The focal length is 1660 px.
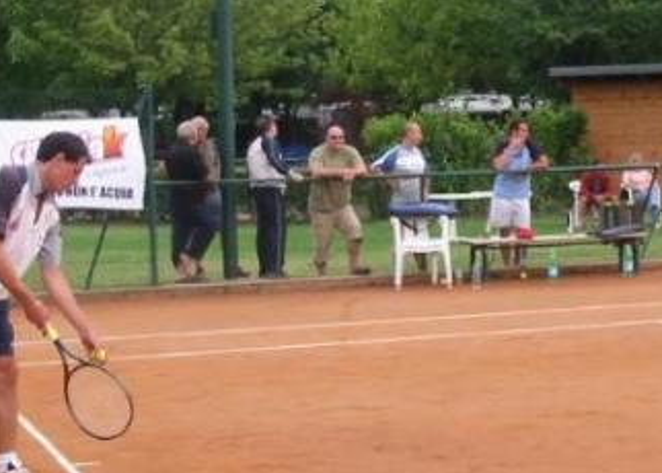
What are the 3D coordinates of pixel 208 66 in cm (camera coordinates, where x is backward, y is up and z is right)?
(-4180, 427, -308)

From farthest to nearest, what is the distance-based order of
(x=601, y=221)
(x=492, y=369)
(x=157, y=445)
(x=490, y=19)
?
(x=490, y=19)
(x=601, y=221)
(x=492, y=369)
(x=157, y=445)

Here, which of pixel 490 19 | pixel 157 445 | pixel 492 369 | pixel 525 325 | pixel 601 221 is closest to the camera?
pixel 157 445

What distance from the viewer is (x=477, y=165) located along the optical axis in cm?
2996

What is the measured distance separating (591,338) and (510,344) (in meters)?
0.73

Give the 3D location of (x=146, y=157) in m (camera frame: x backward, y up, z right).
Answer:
(-18.98, 0.90, -2.09)

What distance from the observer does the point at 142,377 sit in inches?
477

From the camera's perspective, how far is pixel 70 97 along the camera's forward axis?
24542 mm

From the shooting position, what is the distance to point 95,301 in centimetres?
1768

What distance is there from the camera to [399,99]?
4867 cm

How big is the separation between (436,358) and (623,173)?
11.9 m

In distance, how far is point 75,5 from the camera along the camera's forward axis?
41521mm

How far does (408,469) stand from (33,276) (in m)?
11.1

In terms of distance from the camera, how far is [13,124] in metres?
17.4

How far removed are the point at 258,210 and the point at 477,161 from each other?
11932 millimetres

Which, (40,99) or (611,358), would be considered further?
(40,99)

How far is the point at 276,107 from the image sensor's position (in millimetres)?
56208

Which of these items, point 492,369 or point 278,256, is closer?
point 492,369

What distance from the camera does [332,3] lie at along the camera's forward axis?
54.8 m

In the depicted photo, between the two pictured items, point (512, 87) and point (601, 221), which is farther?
point (512, 87)

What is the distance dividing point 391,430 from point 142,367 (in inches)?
137

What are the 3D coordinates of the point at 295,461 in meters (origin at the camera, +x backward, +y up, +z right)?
(-8.88, -1.19, -0.19)

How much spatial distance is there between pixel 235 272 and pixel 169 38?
23163mm
